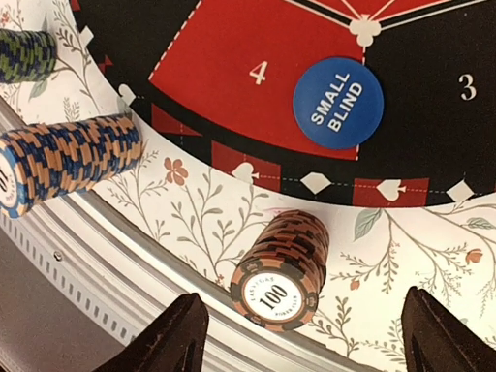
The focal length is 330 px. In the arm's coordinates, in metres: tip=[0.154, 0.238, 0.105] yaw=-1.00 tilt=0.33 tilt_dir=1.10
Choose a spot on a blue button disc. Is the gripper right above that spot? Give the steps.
Blue button disc: pixel (338, 94)
Going straight down, the gripper lands at: (329, 206)
Gap right in the image ≈ 0.005 m
Gap up in the image ≈ 0.063 m
Image right, in the arm's axes = (cos(yaw), sin(yaw)) = (cos(-1.00), sin(-1.00)) = (0.540, -0.841)
Image up, in the arm's axes = (-sin(yaw), cos(yaw)) = (0.841, 0.540)
Move = gap right × image right + gap up × image up = 0.005 × (0.540, -0.841) + 0.063 × (0.841, 0.540) = (0.056, 0.030) m
Goal = tip + move = (0.154, 0.238) + (0.056, 0.030) = (0.210, 0.268) m
Distance to move = √(0.056² + 0.030²) = 0.064 m
Lined up (within 0.02 m)? 0.064 ≥ 0.02, so no
